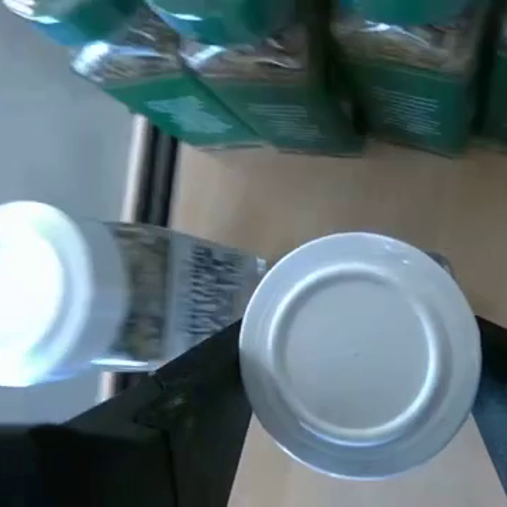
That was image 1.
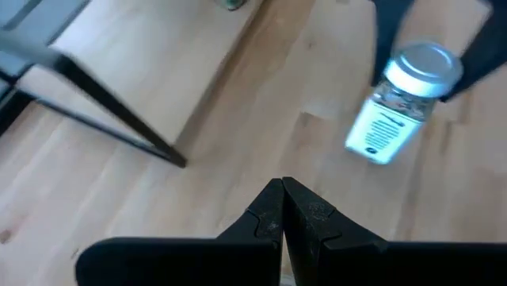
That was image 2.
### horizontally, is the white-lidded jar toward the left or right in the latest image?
Right.

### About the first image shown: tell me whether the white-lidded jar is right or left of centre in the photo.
Left.

